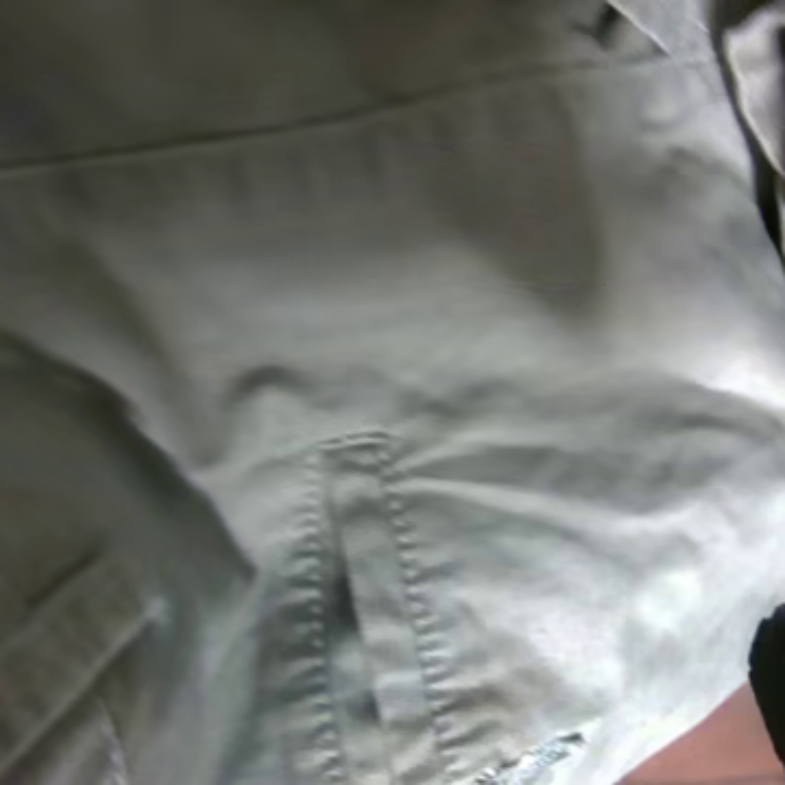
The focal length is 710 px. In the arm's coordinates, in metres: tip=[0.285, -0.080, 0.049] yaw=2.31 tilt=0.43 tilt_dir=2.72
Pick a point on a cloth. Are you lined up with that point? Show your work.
Cloth: pixel (293, 456)
Spot straight below the gripper: (312, 486)
Offset right in the picture ≈ -0.003 m
Offset up in the picture ≈ 0.006 m
Picture right, in the arm's axes = (cos(yaw), sin(yaw)) = (cos(2.31), sin(2.31)) = (-0.674, 0.739)
Picture up, in the arm's axes = (-sin(yaw), cos(yaw)) = (-0.739, -0.674)
Move = offset right × picture right + offset up × picture up = -0.003 × (-0.674, 0.739) + 0.006 × (-0.739, -0.674) = (-0.002, -0.006) m
Target = tip + move = (0.285, -0.080) + (-0.002, -0.006) = (0.283, -0.086) m
Distance to move = √((-0.002)² + (-0.006)²) = 0.006 m
Lined up (within 0.02 m)? 0.006 < 0.02, so yes
